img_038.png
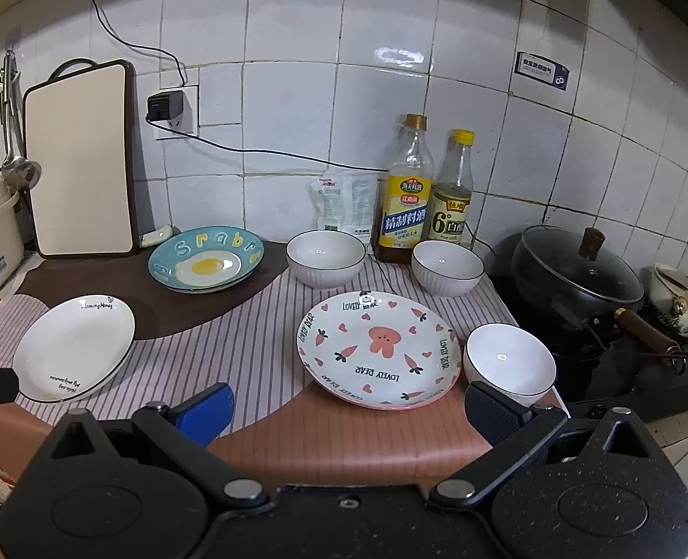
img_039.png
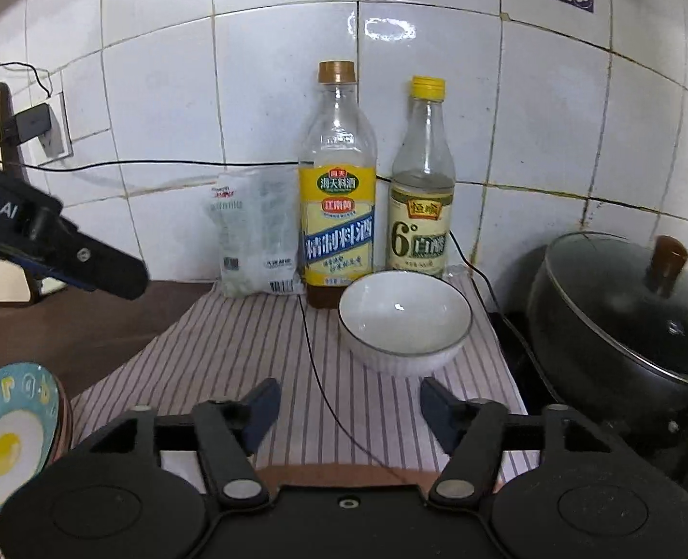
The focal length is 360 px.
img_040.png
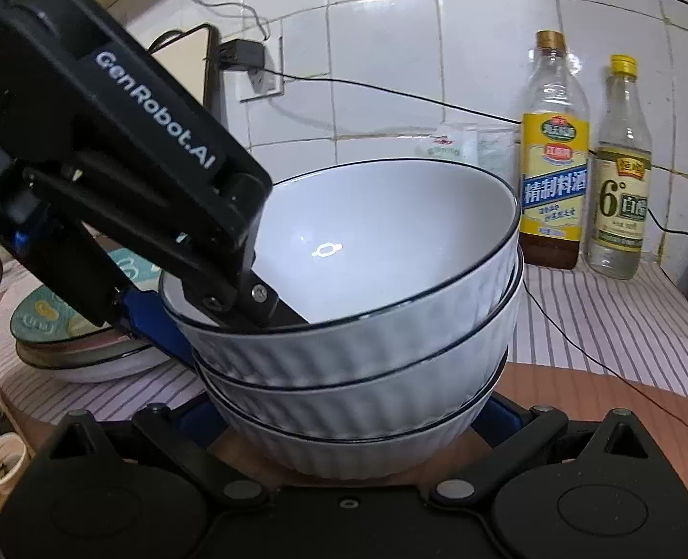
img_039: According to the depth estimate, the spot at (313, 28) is 12.3in from the camera.
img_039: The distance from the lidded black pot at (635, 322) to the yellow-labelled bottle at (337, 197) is 11.3in.
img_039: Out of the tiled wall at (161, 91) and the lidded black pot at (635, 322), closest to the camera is the lidded black pot.
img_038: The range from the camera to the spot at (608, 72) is 20.6in.
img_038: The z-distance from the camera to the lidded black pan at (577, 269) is 19.8in.
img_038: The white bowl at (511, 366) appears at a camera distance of 16.6in.
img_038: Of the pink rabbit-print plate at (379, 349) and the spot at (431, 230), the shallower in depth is the pink rabbit-print plate at (379, 349).
